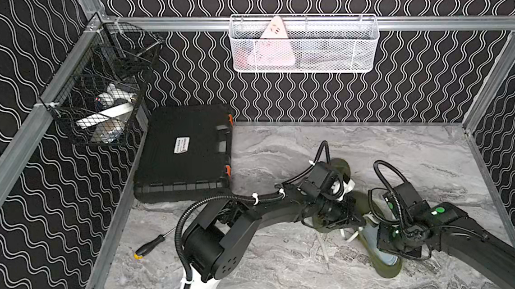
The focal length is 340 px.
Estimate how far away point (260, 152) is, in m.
1.15
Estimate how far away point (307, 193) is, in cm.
76.5
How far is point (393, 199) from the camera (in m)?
0.69
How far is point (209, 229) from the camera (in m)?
0.57
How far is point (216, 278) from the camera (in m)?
0.55
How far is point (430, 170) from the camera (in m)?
1.11
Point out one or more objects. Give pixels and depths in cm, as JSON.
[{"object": "black tool case", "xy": [187, 152], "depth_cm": 105.9}, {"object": "screwdriver black yellow handle", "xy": [139, 255], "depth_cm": 90.3}, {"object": "white wire basket", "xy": [252, 52], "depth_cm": 89.7}, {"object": "pink triangle card", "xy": [271, 50], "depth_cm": 88.4}]
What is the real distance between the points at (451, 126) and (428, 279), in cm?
60.2
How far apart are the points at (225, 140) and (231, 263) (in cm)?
63.1
